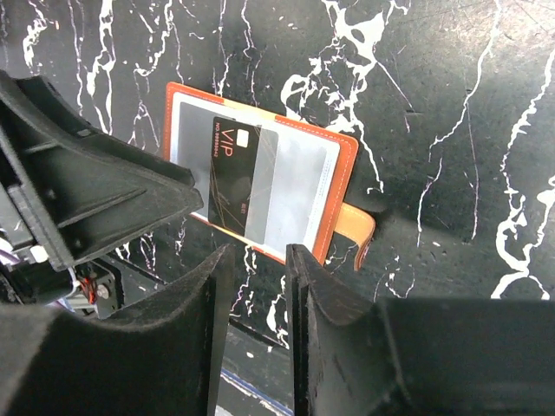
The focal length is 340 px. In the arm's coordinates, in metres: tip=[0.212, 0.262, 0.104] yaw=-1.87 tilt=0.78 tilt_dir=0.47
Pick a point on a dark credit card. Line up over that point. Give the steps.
Dark credit card: pixel (236, 139)
Spot straight below the gripper: (336, 201)
Gap right in the image ≈ -0.077 m
Gap up in the image ≈ 0.032 m
Image right, in the arm's axes = (cos(yaw), sin(yaw)) = (cos(-1.87), sin(-1.87)) = (-0.295, -0.956)
Image up, in the arm's axes = (-sin(yaw), cos(yaw)) = (0.956, -0.295)
Move = gap right · image right + gap up · image up = -0.077 · (-0.295, -0.956) + 0.032 · (0.956, -0.295) = (0.053, 0.064) m
Target = tip + move = (0.212, 0.262) + (0.053, 0.064) = (0.265, 0.326) m
Distance to move = √(0.053² + 0.064²) = 0.083 m
Lined up before the move (within 0.02 m)? 0.083 ≥ 0.02, so no
